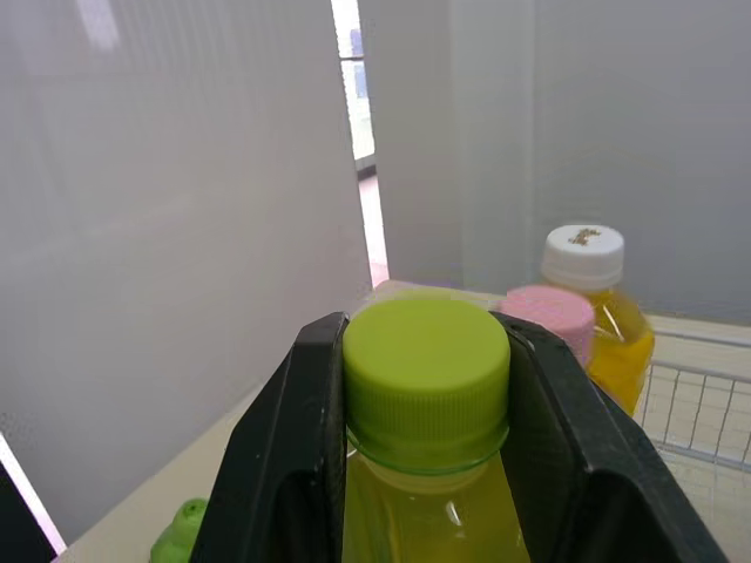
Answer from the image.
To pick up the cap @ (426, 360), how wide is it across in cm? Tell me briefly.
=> roughly 2.7 centimeters
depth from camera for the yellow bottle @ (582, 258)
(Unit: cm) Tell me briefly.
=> Approximately 18.9 centimeters.
